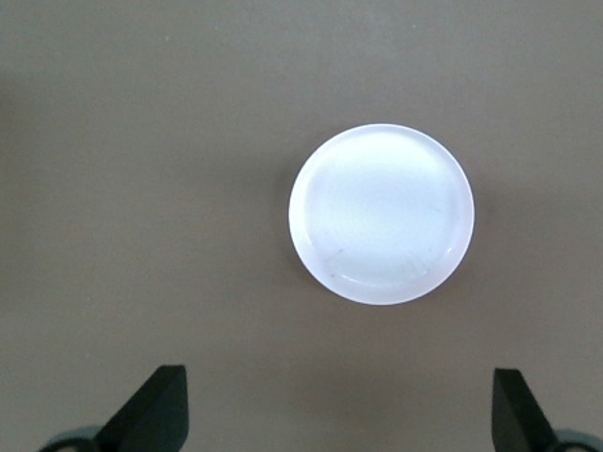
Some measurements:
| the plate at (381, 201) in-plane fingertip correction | 15mm to the right, then 7mm up |
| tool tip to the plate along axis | 366mm |
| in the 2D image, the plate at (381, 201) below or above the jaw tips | above |
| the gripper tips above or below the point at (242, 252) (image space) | below |
